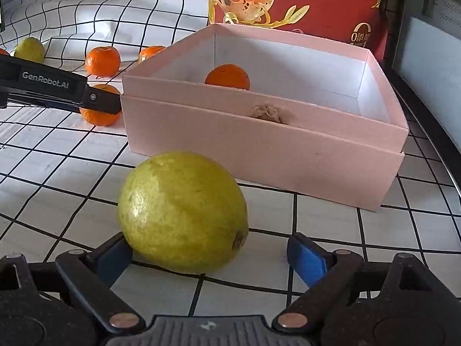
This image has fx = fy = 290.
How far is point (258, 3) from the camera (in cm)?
30.4
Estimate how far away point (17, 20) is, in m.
0.439
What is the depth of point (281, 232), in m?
0.168
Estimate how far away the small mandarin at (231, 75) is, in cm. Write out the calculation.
Physical size ≈ 3.9 cm
Edge pixels: (209, 72), (248, 78)
Size in the image = √((248 - 209)² + (78 - 72)²) = 39 px
Depth = focal length × physical size / size in the image = 290 × 3.9 / 39 = 29.0 cm
